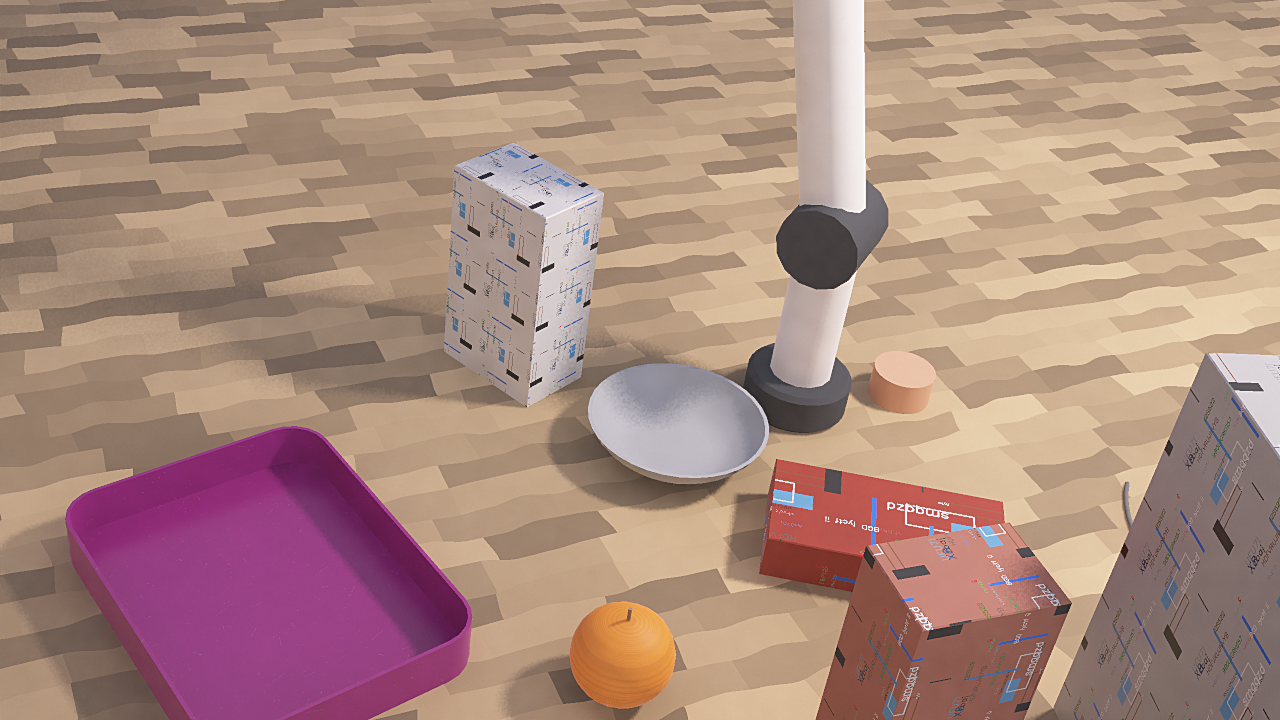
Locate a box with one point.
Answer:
[520,271]

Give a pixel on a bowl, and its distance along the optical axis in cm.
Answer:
(678, 423), 117.4 cm

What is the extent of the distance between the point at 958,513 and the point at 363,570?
42.7 centimetres

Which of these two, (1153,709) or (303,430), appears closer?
(1153,709)

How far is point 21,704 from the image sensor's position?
0.883m

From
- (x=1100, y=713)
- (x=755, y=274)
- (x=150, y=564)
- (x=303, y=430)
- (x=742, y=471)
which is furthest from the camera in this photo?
(x=755, y=274)

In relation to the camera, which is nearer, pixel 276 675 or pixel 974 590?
pixel 974 590

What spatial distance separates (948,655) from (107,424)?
2.103 ft

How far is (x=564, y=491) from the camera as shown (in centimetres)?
109.8

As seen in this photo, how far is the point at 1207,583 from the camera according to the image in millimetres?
803

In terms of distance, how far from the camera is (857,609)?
849mm

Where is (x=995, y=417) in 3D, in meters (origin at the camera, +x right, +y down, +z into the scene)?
(0.297, 0.048, 1.241)

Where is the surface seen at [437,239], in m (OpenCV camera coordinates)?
(-0.185, -0.110, 1.356)

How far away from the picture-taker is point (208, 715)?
2.919ft

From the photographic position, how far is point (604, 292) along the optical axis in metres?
1.320

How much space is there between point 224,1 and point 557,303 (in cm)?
80.3

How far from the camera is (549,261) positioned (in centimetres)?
109.9

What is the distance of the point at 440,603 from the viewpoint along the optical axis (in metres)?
0.976

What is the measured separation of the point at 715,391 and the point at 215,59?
2.437ft
